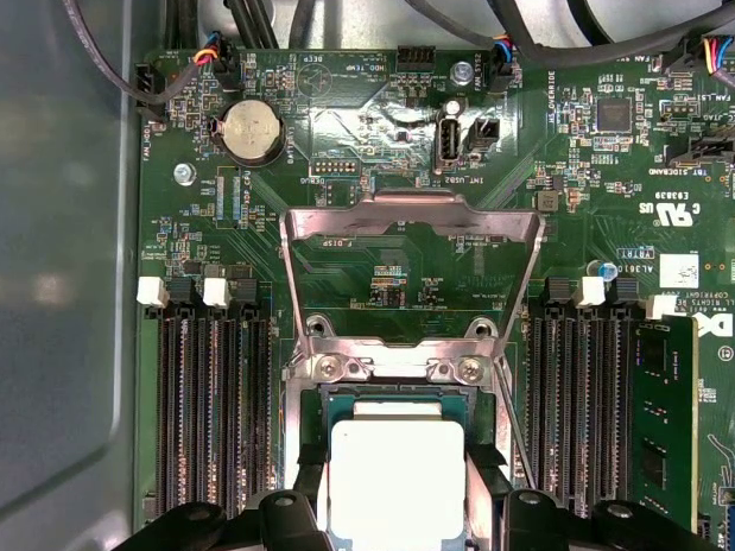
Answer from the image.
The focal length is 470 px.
Q1. From the viewpoint of this shot, is the green motherboard at pixel 381,119 under 8.1 cm away? (Y/N)
A1. N

Q2. Estimate depth: the cpu cover at pixel 413,208.
A2. 15.6 cm

Q3. In this picture, how far from the camera is the spot at pixel 645,492?
A3. 14.4 cm

Q4. What's the depth of the spot at pixel 452,100 in this frame?
A4. 14.9 cm

